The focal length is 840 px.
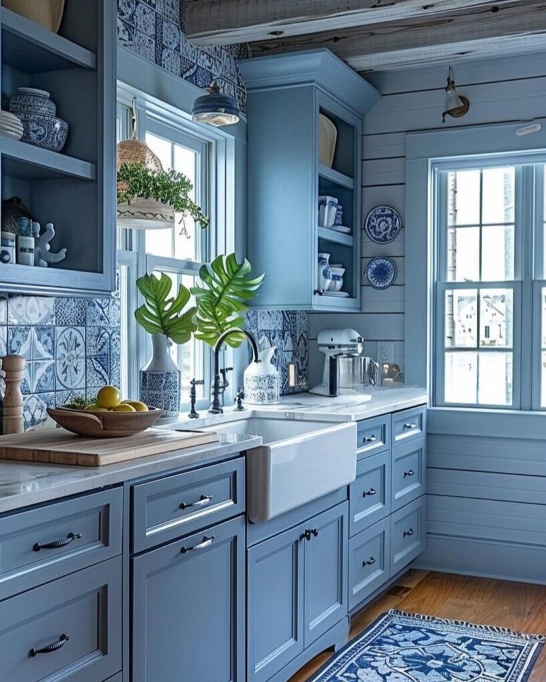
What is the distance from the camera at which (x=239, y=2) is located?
3.52 metres

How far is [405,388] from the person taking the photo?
14.5ft

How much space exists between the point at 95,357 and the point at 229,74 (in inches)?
65.5

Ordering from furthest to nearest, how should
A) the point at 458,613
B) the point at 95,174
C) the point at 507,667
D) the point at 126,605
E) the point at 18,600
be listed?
the point at 458,613
the point at 507,667
the point at 95,174
the point at 126,605
the point at 18,600

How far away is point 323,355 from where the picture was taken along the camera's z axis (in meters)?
4.66

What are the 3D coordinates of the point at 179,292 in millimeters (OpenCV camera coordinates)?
(-371, -191, 3312)

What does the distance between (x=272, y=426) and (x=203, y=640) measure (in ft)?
4.01

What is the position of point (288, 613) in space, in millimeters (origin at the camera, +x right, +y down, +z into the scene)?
(52, 929, 2863)

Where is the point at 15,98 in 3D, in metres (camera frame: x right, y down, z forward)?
(-0.73, -0.69, 2.38)

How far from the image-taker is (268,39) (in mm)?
3785

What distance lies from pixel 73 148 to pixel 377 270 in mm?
2343

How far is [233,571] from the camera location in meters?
2.51

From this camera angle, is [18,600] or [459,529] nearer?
[18,600]

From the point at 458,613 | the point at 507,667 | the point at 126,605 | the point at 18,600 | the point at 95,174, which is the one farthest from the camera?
the point at 458,613

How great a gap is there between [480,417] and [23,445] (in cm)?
272

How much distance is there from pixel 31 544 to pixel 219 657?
92 centimetres

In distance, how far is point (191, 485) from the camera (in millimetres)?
2303

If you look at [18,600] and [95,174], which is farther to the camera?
[95,174]

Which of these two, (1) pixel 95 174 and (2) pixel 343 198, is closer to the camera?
(1) pixel 95 174

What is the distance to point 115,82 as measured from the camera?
2.56 m

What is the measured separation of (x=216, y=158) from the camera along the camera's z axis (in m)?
3.91

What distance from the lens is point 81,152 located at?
252cm

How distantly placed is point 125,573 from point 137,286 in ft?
4.67
